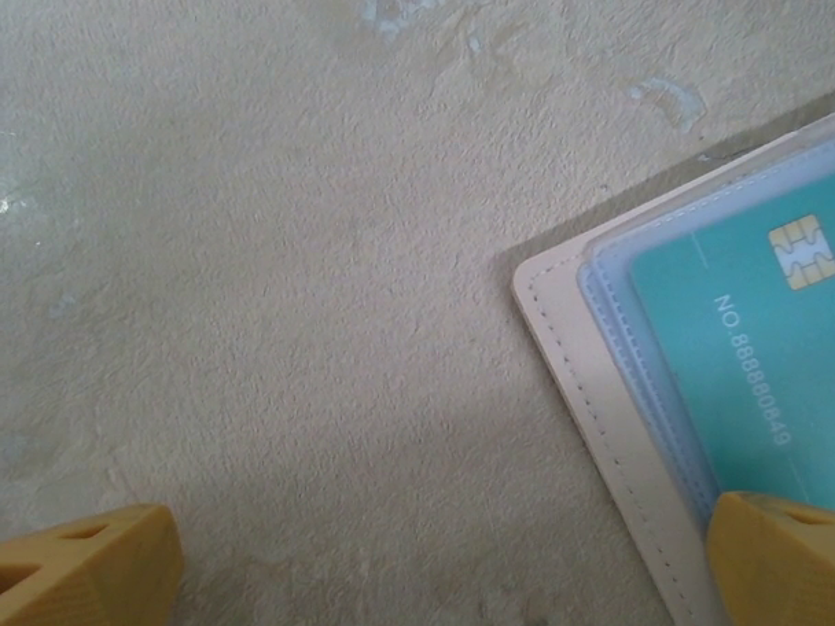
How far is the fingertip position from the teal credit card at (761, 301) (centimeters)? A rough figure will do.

7

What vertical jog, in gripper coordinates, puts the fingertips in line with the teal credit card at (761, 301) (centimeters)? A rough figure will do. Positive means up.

3

